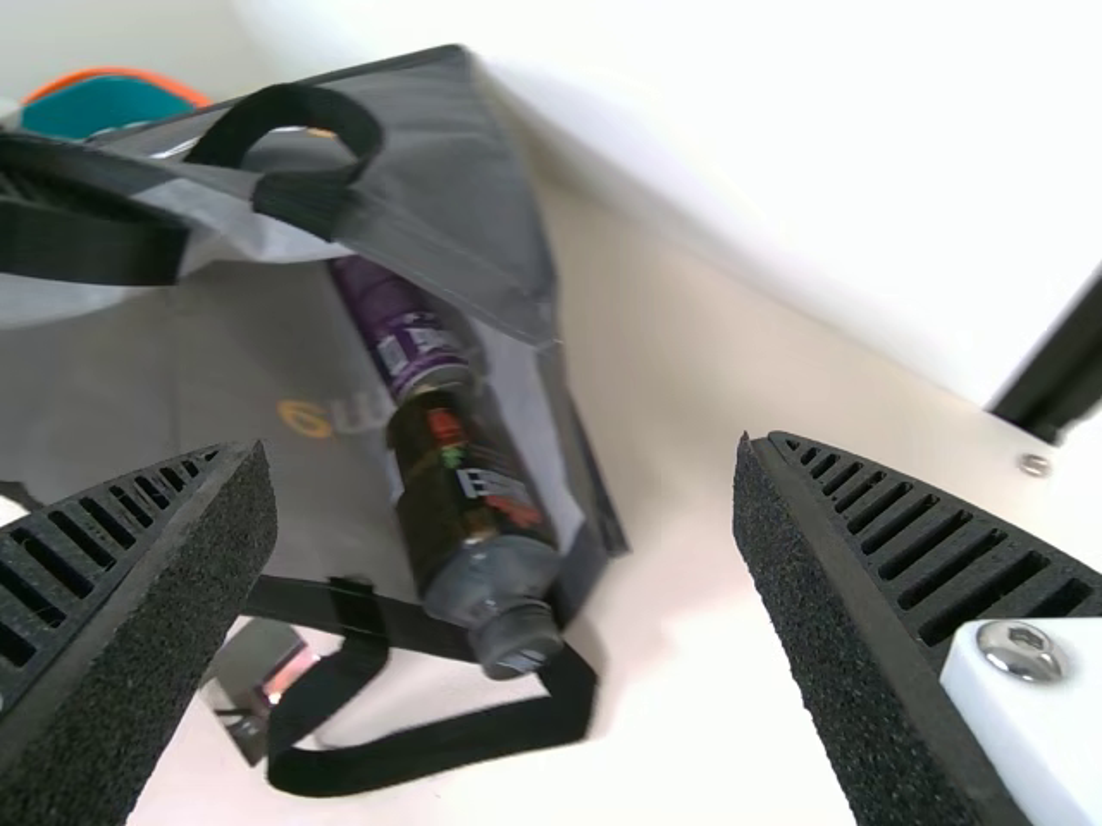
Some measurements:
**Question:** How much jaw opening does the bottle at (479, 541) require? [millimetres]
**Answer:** Probably around 71 millimetres.

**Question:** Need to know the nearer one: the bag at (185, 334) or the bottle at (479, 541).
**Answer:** The bottle is nearer the lens.

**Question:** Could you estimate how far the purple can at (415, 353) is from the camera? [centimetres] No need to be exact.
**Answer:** Roughly 42 centimetres from the viewpoint.

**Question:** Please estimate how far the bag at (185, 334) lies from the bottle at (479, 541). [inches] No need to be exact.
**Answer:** Estimated: 12 inches.

